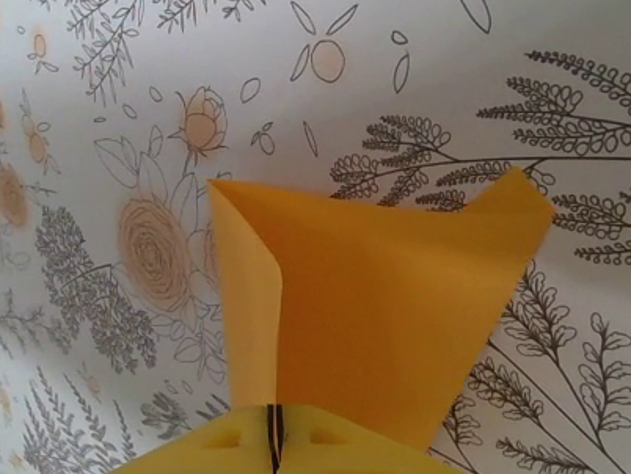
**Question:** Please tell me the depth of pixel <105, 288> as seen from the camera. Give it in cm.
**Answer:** About 22.8 cm.

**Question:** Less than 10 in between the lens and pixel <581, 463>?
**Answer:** yes

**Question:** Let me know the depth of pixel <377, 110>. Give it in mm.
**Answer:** Roughly 129 mm from the viewpoint.

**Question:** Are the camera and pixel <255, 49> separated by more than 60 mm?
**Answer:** yes

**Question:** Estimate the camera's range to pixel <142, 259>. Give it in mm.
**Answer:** Close to 206 mm.

